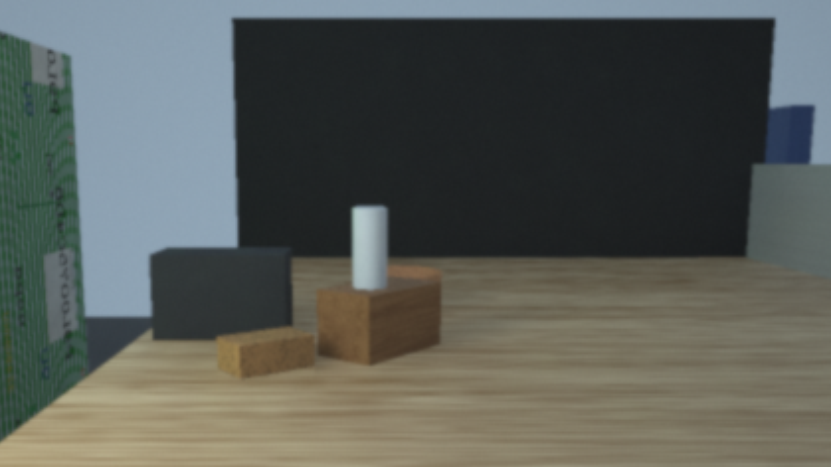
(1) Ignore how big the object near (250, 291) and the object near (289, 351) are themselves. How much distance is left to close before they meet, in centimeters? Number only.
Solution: 6.2
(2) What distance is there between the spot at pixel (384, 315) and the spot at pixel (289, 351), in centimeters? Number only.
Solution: 8.3
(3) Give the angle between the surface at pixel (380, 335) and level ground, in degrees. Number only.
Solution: 90
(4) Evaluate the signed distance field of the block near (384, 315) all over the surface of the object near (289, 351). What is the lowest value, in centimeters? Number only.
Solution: 2.1
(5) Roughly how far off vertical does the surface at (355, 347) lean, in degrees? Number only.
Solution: 0
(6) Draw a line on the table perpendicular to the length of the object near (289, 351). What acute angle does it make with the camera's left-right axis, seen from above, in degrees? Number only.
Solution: 51
